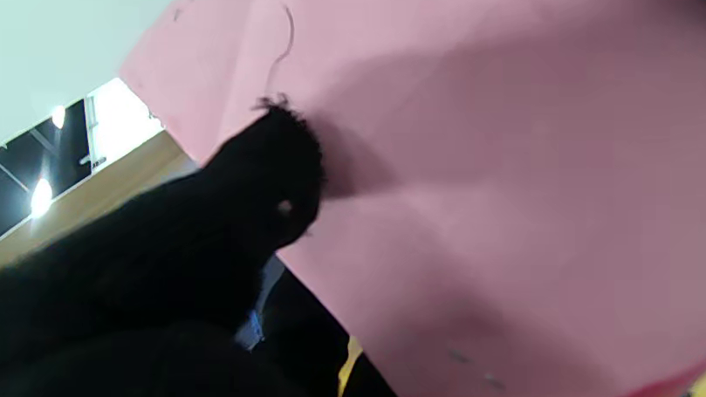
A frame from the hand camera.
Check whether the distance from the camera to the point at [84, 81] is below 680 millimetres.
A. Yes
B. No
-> B
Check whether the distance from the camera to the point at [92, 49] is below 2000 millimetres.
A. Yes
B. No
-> A
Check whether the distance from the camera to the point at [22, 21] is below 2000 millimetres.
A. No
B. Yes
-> B
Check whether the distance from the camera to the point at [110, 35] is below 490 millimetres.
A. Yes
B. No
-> B
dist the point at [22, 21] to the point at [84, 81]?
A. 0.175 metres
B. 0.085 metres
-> A
